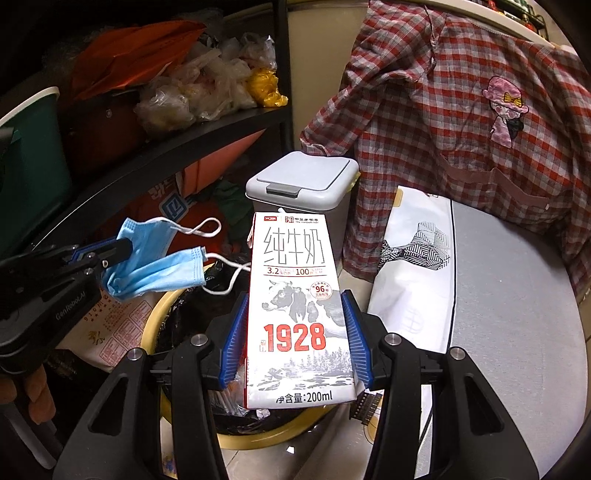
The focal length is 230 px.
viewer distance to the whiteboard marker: Not in frame.
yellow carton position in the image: Not in frame.
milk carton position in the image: (299, 310)
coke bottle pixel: Coke bottle not visible.
